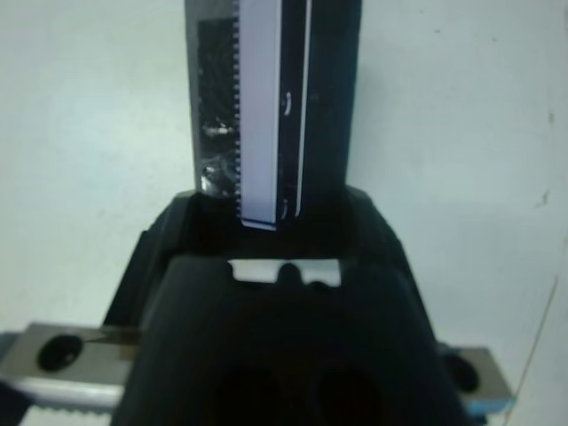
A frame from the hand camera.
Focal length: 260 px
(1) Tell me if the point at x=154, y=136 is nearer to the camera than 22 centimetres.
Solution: yes
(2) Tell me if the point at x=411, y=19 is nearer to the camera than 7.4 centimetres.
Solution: no
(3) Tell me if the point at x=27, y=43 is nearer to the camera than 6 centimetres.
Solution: no
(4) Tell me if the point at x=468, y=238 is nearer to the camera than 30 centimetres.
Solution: yes
